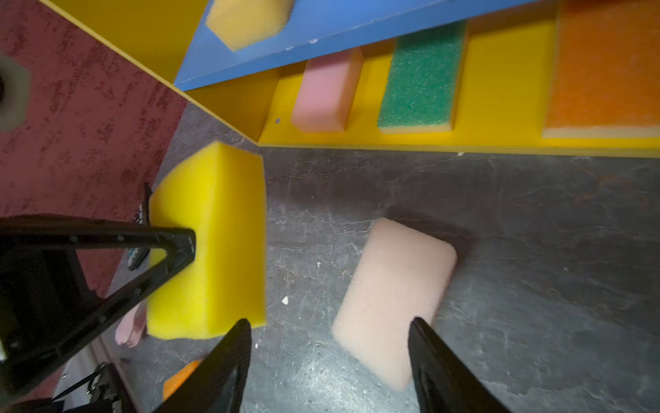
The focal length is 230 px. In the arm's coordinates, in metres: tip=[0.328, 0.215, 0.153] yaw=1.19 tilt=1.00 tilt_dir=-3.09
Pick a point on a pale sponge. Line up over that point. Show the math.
Pale sponge: pixel (397, 287)
Where the gripper would land: (399, 319)
Offset right in the picture ~ 0.001 m
Offset up in the picture ~ 0.022 m
Picture right, in the arm's axes = (cos(yaw), sin(yaw)) = (cos(1.19), sin(1.19)) = (0.372, 0.928)
Picture up, in the arm's axes = (-sin(yaw), cos(yaw)) = (-0.928, 0.372)
Move = offset right * picture right + offset up * picture up = 0.001 * (0.372, 0.928) + 0.022 * (-0.928, 0.372) = (-0.020, 0.009) m
Target = tip + move = (0.328, 0.215) + (-0.020, 0.009) = (0.308, 0.224) m
Distance to move = sqrt((-0.020)**2 + 0.009**2) = 0.022 m
Already lined up (within 0.02 m)? 0.022 >= 0.02, so no
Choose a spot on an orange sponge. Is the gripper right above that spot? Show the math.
Orange sponge: pixel (596, 63)
Where the gripper would land: (399, 319)
Offset right in the picture ~ 0.158 m
Offset up in the picture ~ 0.153 m
Picture right, in the arm's axes = (cos(yaw), sin(yaw)) = (cos(1.19), sin(1.19)) = (0.372, 0.928)
Picture up, in the arm's axes = (-sin(yaw), cos(yaw)) = (-0.928, 0.372)
Move = offset right * picture right + offset up * picture up = 0.158 * (0.372, 0.928) + 0.153 * (-0.928, 0.372) = (-0.083, 0.204) m
Target = tip + move = (0.328, 0.215) + (-0.083, 0.204) = (0.245, 0.419) m
Distance to move = sqrt((-0.083)**2 + 0.204**2) = 0.220 m
Lined up (within 0.02 m)? 0.220 >= 0.02, so no
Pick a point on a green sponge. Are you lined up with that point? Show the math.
Green sponge: pixel (418, 104)
Where the gripper would land: (399, 319)
Offset right in the picture ~ 0.043 m
Offset up in the picture ~ 0.173 m
Picture right, in the arm's axes = (cos(yaw), sin(yaw)) = (cos(1.19), sin(1.19)) = (0.372, 0.928)
Picture up, in the arm's axes = (-sin(yaw), cos(yaw)) = (-0.928, 0.372)
Move = offset right * picture right + offset up * picture up = 0.043 * (0.372, 0.928) + 0.173 * (-0.928, 0.372) = (-0.145, 0.104) m
Target = tip + move = (0.328, 0.215) + (-0.145, 0.104) = (0.183, 0.319) m
Distance to move = sqrt((-0.145)**2 + 0.104**2) = 0.178 m
Lined up (within 0.02 m)? 0.178 >= 0.02, so no
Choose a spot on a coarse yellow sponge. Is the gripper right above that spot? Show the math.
Coarse yellow sponge: pixel (244, 22)
Where the gripper would land: (399, 319)
Offset right in the picture ~ -0.051 m
Offset up in the picture ~ 0.189 m
Picture right, in the arm's axes = (cos(yaw), sin(yaw)) = (cos(1.19), sin(1.19)) = (0.372, 0.928)
Picture up, in the arm's axes = (-sin(yaw), cos(yaw)) = (-0.928, 0.372)
Move = offset right * picture right + offset up * picture up = -0.051 * (0.372, 0.928) + 0.189 * (-0.928, 0.372) = (-0.194, 0.023) m
Target = tip + move = (0.328, 0.215) + (-0.194, 0.023) = (0.134, 0.238) m
Distance to move = sqrt((-0.194)**2 + 0.023**2) = 0.195 m
Lined up (within 0.02 m)? 0.195 >= 0.02, so no
